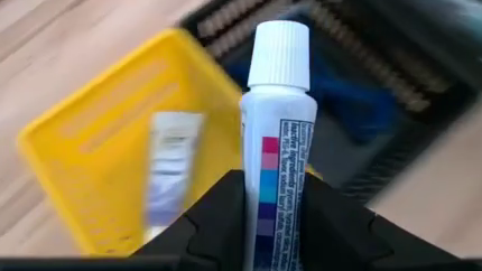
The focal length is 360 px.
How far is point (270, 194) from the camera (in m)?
0.088
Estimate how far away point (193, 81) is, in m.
0.243
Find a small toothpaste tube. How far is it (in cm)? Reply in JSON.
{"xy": [177, 124], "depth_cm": 24.7}
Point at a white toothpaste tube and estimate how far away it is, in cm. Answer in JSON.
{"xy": [279, 110], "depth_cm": 9.0}
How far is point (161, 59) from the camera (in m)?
0.230
